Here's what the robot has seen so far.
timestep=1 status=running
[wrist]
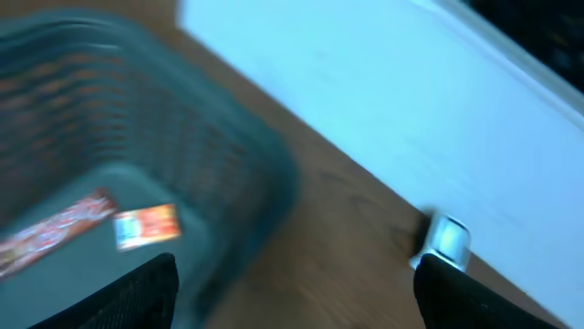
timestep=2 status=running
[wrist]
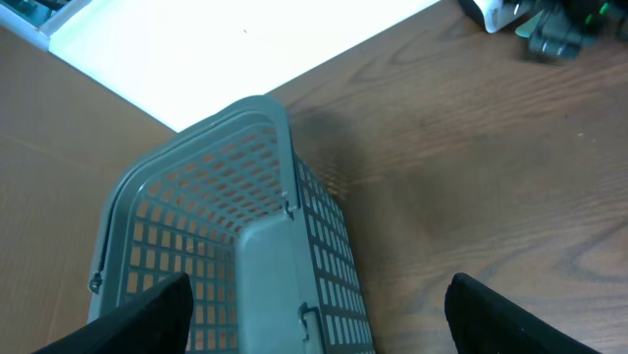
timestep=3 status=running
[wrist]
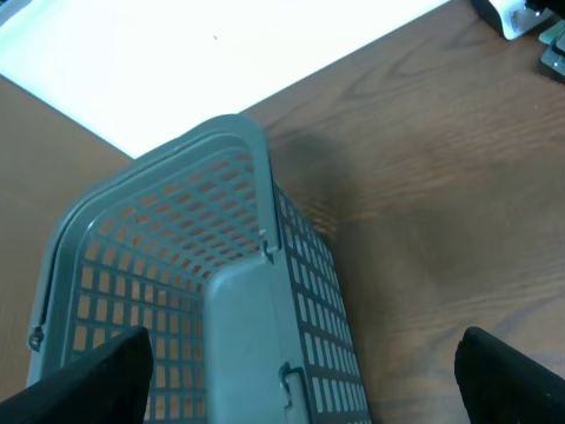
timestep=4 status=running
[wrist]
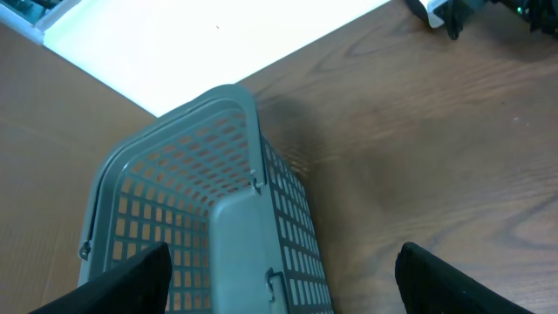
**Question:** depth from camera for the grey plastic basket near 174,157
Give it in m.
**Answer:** 0.480 meters.

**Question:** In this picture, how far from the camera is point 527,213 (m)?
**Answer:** 0.410 meters.

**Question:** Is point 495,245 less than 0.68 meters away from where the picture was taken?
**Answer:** Yes.

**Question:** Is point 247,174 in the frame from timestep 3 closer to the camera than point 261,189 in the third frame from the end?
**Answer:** Yes.

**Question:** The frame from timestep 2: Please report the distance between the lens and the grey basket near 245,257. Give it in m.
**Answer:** 0.615 meters.

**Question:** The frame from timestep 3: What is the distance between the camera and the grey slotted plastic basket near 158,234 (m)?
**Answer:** 0.528 meters.

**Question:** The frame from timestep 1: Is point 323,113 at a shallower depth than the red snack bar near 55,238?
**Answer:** No.

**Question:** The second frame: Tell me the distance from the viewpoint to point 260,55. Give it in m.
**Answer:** 0.726 meters.

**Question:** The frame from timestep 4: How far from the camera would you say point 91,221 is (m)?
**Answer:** 0.399 meters.

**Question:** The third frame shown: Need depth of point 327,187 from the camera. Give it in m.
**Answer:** 0.633 meters.

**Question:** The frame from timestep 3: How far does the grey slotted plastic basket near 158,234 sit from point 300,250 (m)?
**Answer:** 0.234 meters.

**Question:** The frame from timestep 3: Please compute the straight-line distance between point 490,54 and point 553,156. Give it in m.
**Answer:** 0.201 meters.

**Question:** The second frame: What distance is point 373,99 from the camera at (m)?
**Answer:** 0.650 meters.

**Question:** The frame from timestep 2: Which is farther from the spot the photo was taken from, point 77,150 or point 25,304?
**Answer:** Point 77,150.

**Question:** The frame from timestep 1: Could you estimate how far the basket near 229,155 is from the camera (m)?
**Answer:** 0.347 meters.

